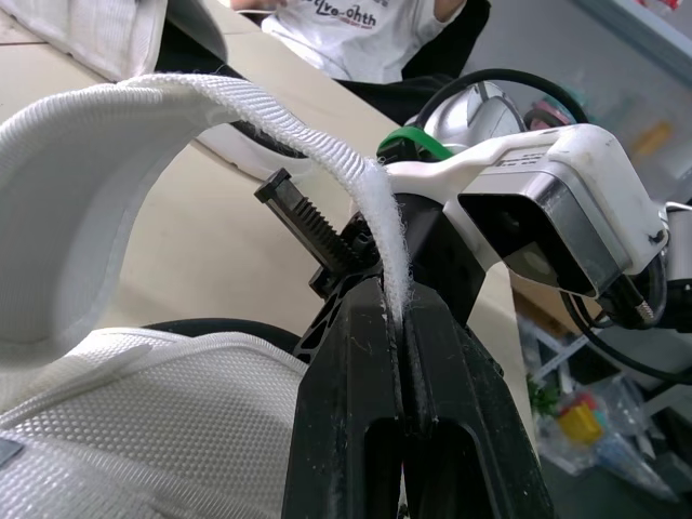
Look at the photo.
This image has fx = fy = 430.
distance from the white woven sandal strap near column 163, row 97 to point column 183, row 277? Roughly is fine.
13 centimetres

distance from point column 20, row 397 to point column 31, row 354? Roughly is fine.
1 centimetre

distance from point column 501, row 415 to point column 133, row 148? Roughly is fine.
9 centimetres

distance from point column 378, row 345 to point column 456, row 296? Roughly is fine.
9 centimetres

Need depth of the white woven sandal strap near column 163, row 97 from the camera. Roughly is fine.
8 centimetres

I want to know how far point column 456, row 296 is from the camera. Roughly is fine.
16 centimetres

Between point column 31, row 354 and point column 183, row 277, which is nearer the lens?
point column 31, row 354

In this picture, how far from the camera is point column 378, row 345? Roughly is fine.
7 centimetres

